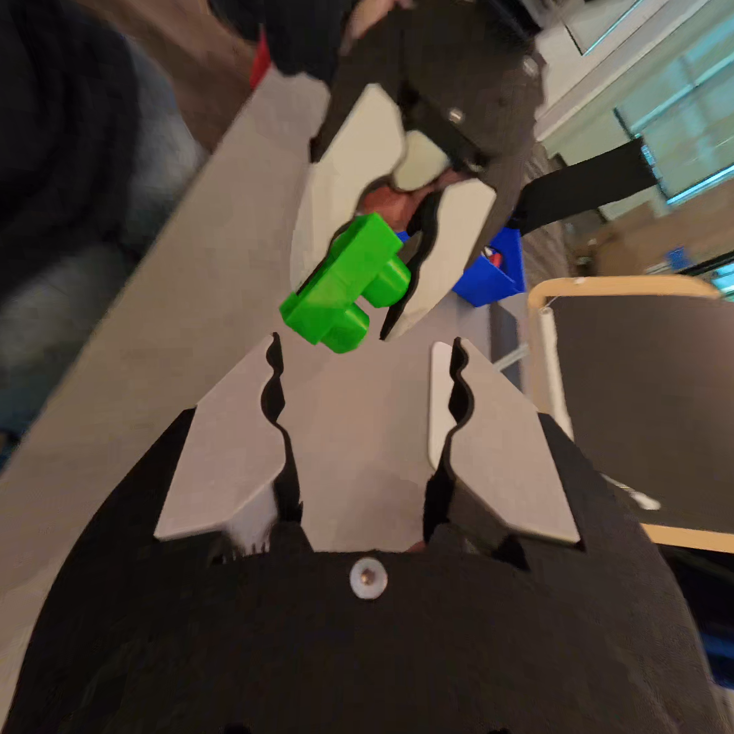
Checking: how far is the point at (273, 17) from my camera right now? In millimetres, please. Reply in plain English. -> The depth of the point at (273, 17) is 208 mm.
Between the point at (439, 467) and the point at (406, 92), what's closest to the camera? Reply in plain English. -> The point at (439, 467) and the point at (406, 92) differ in depth, and the closer of them is the point at (439, 467).
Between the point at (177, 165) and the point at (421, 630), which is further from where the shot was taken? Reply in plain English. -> Between the point at (421, 630) and the point at (177, 165), the greater distance from the camera belongs to the point at (177, 165).
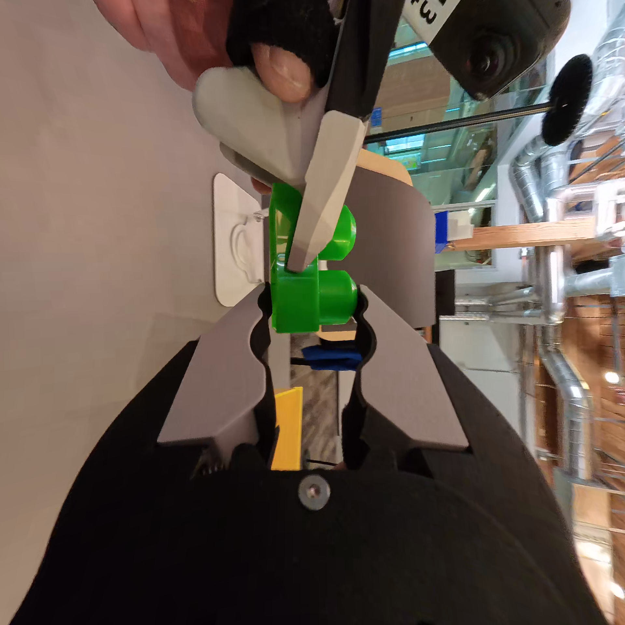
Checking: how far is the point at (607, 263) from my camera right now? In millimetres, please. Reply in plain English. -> The depth of the point at (607, 263) is 2811 mm.
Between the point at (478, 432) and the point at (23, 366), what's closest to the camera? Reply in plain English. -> The point at (478, 432) and the point at (23, 366) differ in depth, and the closer of them is the point at (478, 432).
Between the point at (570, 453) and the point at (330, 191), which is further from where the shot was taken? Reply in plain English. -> Between the point at (330, 191) and the point at (570, 453), the greater distance from the camera belongs to the point at (570, 453).
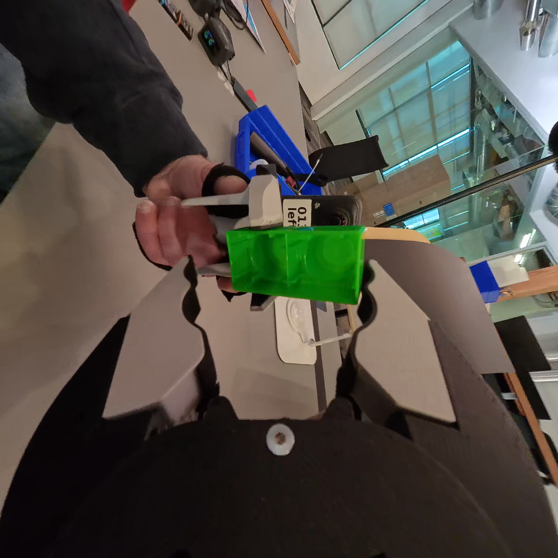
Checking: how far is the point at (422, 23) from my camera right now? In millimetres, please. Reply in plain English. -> The depth of the point at (422, 23) is 3812 mm.
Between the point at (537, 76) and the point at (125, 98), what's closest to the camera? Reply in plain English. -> The point at (537, 76) and the point at (125, 98) differ in depth, and the closer of them is the point at (125, 98).
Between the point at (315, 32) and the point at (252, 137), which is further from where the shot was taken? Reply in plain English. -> Between the point at (252, 137) and the point at (315, 32), the greater distance from the camera belongs to the point at (315, 32).
